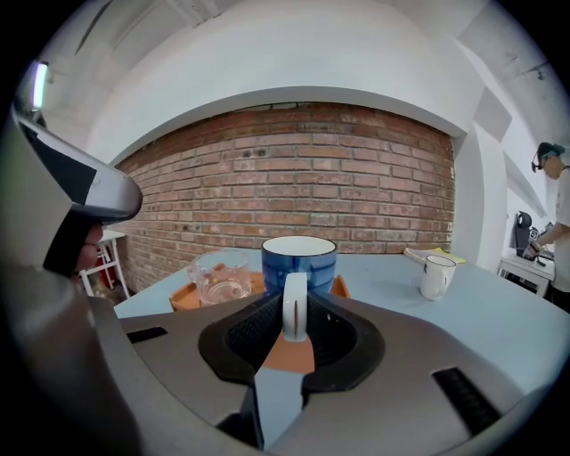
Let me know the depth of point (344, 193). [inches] 20.8 in
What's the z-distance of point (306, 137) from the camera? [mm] 512 mm
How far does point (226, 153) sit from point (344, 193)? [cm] 56.6 cm
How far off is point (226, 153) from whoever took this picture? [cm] 55.9 cm
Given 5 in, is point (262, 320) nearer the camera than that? yep
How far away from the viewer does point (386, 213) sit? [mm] 515 mm
